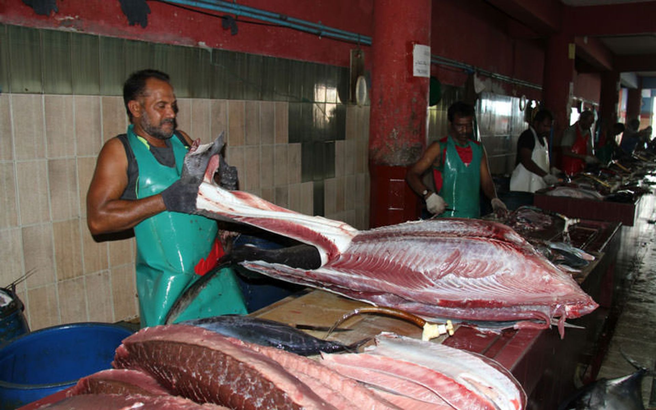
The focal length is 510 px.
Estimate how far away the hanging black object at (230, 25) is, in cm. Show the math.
Edges: (231, 16), (231, 35)
True size ≈ 16.8 cm
Apparent size = 35 − 16 = 19 px
Distance = focal length × true size ÷ apparent size = 510 × 16.8 ÷ 19 = 450.9 cm
